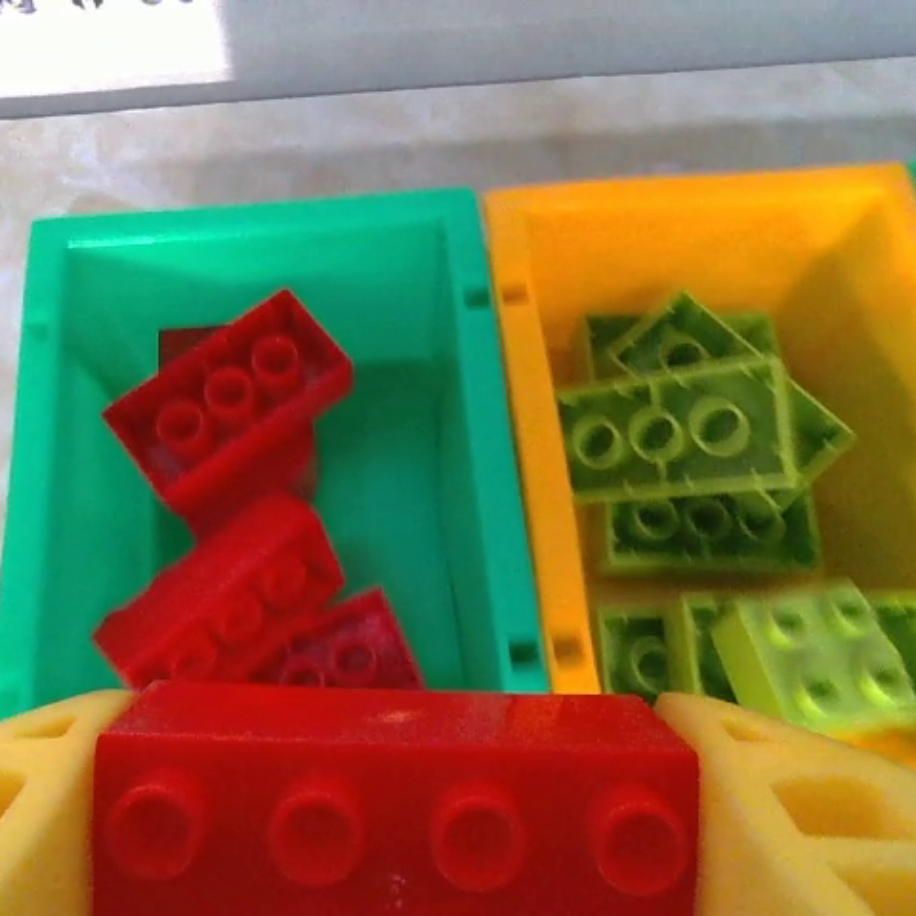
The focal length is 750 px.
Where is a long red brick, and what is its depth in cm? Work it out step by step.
Position in the image: (397, 811)
Opposite edges: (92, 798), (697, 798)
Span in the image = 697 - 92 = 605 px
Actual span: about 5.6 cm
Distance = focal length * actual span / span in the image = 750 * 5.6 / 605 = 6.9 cm
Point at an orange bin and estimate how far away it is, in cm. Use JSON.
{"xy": [686, 189], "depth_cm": 20.4}
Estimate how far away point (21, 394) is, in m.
0.183
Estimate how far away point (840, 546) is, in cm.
23.4
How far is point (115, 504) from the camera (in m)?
0.210
